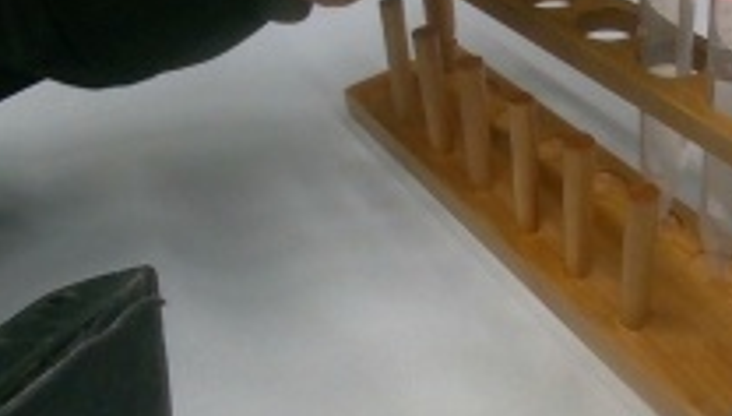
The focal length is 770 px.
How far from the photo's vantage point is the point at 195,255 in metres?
0.334

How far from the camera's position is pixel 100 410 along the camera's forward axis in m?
0.078

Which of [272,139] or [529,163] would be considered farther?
[272,139]

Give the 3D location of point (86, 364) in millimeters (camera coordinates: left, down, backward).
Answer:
(26, 15, -76)

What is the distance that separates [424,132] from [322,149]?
0.057m

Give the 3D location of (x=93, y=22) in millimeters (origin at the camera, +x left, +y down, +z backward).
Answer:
(87, -59, -262)

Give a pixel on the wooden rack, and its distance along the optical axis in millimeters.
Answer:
[628, 283], 234 millimeters

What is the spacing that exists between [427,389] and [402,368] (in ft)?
0.044

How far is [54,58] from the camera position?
26.8 centimetres

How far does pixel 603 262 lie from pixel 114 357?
0.220m

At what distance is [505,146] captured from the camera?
32.9 cm

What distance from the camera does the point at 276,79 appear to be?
438 mm

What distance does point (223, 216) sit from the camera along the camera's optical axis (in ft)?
1.155

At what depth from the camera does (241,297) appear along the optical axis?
310 mm

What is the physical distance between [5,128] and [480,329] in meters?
0.297

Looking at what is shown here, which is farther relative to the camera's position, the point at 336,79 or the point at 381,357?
the point at 336,79

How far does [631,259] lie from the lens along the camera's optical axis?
226mm

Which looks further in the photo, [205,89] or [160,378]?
[205,89]
